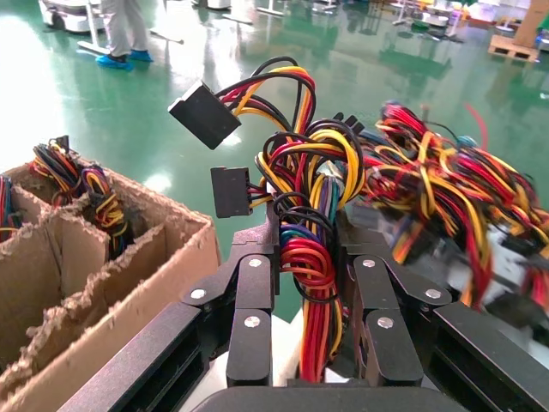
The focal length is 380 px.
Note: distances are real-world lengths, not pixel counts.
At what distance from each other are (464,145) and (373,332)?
8.55 inches

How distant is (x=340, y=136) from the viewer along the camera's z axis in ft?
0.464

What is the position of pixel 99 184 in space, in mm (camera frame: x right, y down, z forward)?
(-194, -23, 416)

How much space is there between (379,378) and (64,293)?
0.468 meters

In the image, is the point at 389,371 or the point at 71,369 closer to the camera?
the point at 389,371

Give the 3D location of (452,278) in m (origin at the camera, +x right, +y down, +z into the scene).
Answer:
(0.134, 0.055, 0.278)

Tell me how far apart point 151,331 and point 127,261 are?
327 millimetres

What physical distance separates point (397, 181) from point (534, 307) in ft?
0.406

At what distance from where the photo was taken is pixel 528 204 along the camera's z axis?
0.236m

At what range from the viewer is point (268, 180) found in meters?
0.151

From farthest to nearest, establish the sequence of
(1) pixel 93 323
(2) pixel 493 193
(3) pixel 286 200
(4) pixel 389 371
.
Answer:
(1) pixel 93 323 > (2) pixel 493 193 > (3) pixel 286 200 > (4) pixel 389 371

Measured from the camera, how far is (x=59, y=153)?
442mm

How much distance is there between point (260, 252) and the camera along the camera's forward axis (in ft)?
0.407

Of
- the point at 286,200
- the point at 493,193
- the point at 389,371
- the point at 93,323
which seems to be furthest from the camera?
the point at 93,323

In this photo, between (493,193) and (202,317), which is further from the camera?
(493,193)

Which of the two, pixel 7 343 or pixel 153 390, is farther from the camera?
pixel 7 343

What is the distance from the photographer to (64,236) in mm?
410

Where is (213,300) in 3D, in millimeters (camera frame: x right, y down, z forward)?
(-17, 26, 102)

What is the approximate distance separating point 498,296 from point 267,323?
23.4 cm

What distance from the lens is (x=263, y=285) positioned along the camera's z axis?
0.344 feet

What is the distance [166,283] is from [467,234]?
0.257 metres

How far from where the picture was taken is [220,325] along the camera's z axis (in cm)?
10.7

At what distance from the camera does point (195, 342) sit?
0.096m
